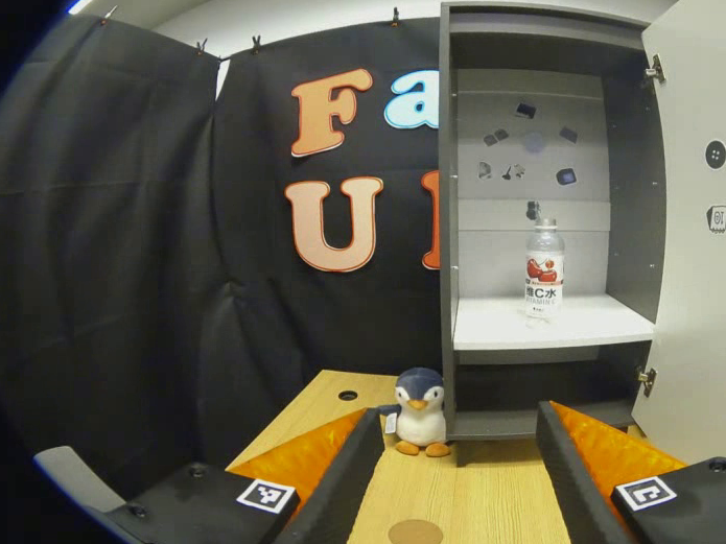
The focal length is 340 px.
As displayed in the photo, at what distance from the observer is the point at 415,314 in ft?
3.40

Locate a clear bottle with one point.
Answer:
[544,268]

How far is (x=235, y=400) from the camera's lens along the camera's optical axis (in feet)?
3.60

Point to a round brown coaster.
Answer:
[416,535]

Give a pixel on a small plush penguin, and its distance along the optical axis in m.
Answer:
(420, 412), 0.642 m

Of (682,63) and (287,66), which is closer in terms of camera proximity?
(682,63)

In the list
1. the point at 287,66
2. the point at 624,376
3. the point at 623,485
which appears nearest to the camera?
the point at 623,485

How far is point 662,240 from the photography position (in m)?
0.39

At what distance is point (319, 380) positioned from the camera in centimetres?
110.3

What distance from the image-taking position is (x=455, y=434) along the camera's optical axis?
54.8 cm

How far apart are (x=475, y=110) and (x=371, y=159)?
14.84 inches

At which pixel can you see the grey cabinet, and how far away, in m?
[446, 193], 0.448 m

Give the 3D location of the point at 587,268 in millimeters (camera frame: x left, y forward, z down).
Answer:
(-524, 672, -5)

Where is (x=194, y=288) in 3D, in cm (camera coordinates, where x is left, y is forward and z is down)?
(59.2, 105.8, 6.7)

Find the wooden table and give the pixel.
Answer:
(479, 516)

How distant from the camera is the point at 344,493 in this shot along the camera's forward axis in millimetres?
95

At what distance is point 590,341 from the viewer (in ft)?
1.43

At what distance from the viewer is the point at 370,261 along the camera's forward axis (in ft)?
3.40

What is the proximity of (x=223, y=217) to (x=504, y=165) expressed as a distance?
0.94 meters

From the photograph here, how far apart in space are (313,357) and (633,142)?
1.22 meters

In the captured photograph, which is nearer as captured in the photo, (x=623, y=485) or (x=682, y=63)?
(x=623, y=485)

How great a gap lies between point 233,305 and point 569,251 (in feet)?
3.56
